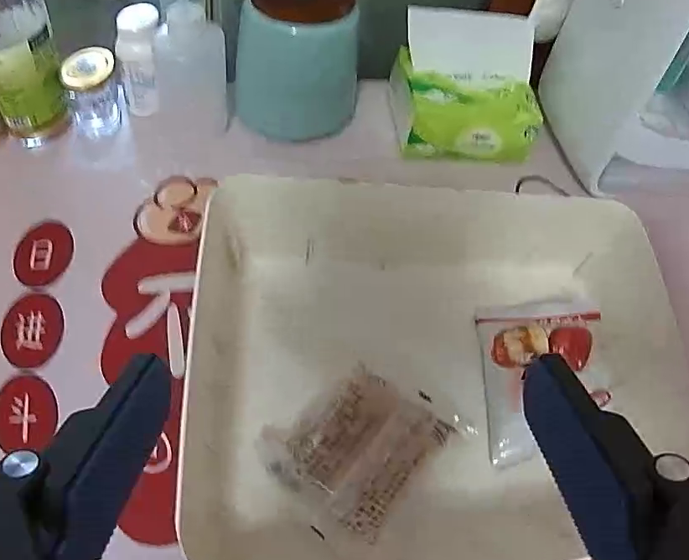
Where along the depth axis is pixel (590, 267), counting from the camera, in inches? 15.8 inches.
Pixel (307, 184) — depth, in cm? 32.6 centimetres.
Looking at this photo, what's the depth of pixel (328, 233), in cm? 36.7 centimetres.
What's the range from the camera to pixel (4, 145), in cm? 41.4 centimetres.
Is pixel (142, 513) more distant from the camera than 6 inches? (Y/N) Y.
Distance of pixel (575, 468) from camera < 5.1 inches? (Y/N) Y.
